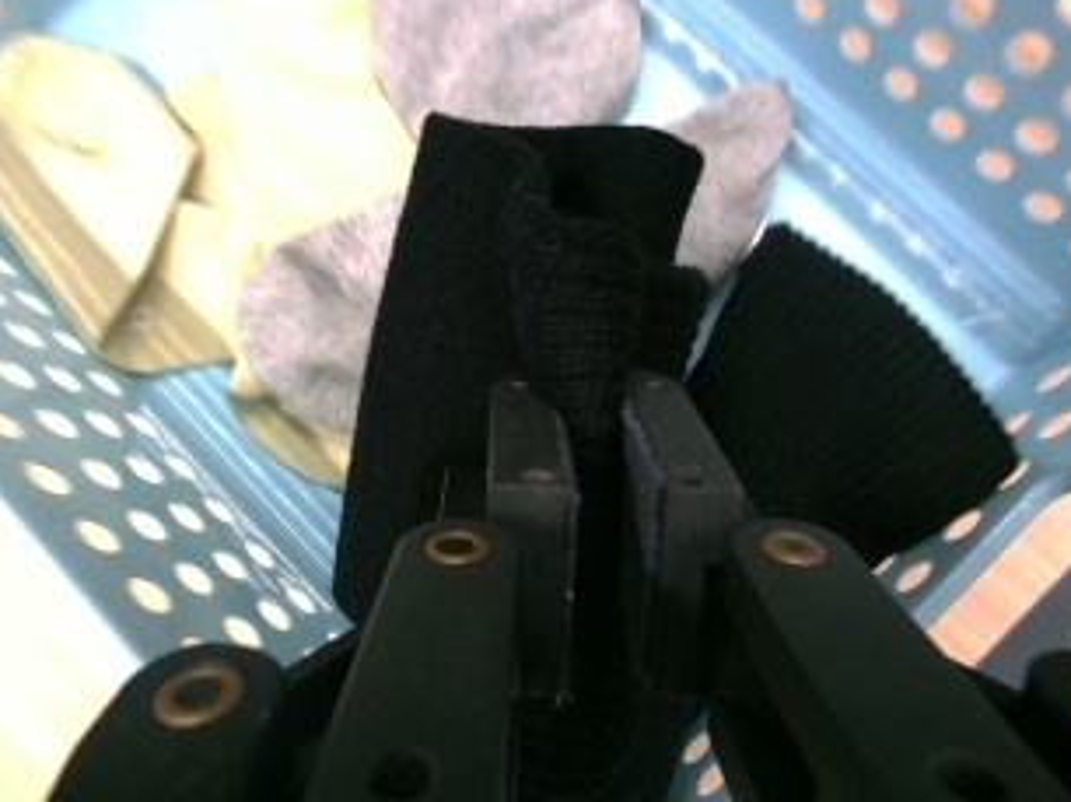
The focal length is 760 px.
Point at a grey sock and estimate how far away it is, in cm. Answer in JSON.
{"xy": [505, 40], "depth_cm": 20.5}
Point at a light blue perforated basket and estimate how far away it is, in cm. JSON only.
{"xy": [1023, 159], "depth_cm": 17.3}
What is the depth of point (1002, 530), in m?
0.148
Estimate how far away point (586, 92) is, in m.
0.203
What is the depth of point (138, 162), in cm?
20.8
